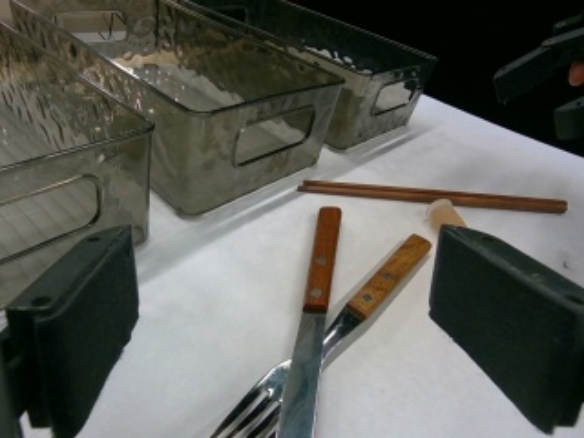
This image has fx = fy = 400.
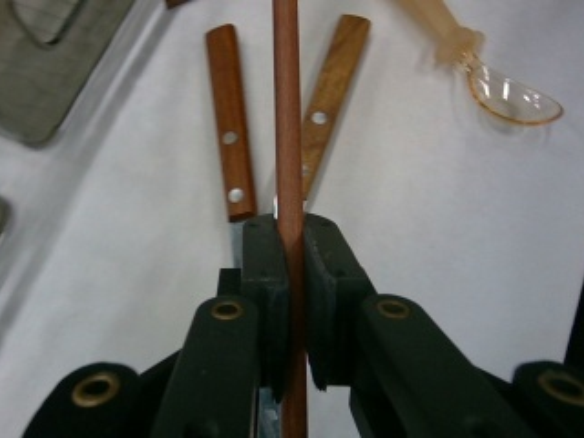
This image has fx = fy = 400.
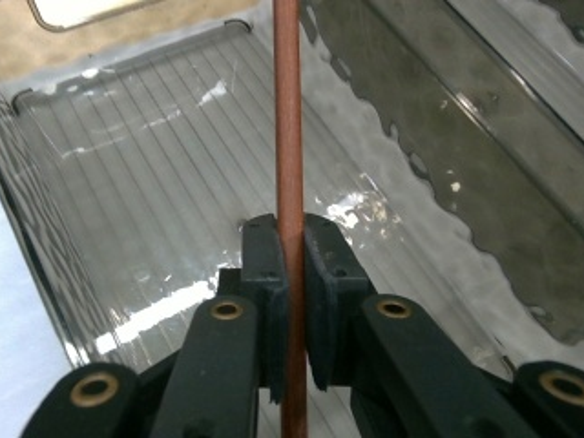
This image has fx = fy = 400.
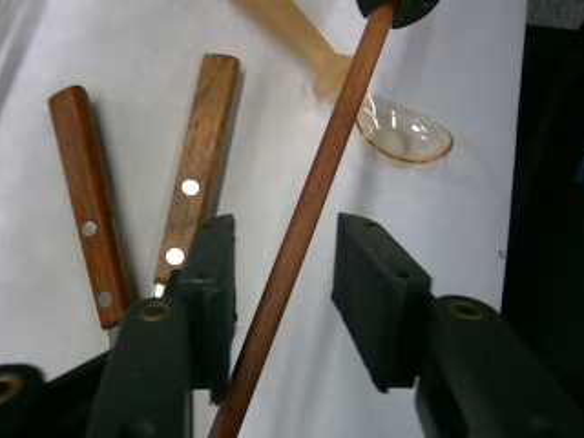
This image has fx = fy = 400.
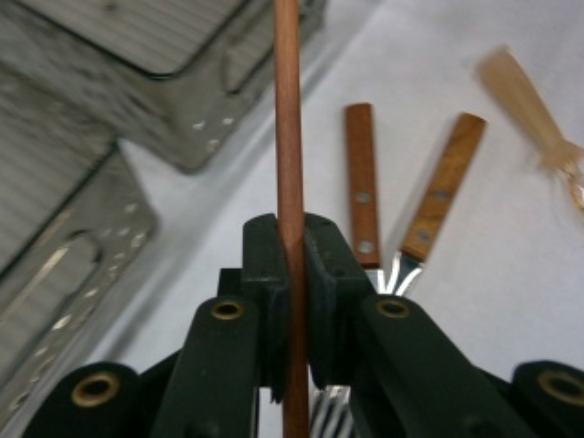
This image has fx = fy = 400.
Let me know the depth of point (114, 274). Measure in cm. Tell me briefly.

Depth: 18.0 cm.

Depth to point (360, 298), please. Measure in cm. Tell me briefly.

7.6 cm from the camera.

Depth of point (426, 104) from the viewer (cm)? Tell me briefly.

Its depth is about 24.9 cm.

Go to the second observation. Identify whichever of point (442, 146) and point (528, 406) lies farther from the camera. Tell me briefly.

Probably point (442, 146).

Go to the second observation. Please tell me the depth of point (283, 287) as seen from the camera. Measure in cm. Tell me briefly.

Roughly 7.7 cm.

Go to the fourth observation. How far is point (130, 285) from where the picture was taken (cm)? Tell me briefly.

Roughly 14.3 cm.

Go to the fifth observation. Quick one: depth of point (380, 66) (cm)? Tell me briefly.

That's 25.9 cm.

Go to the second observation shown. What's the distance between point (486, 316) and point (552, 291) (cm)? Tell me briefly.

It comes to 2.9 cm.

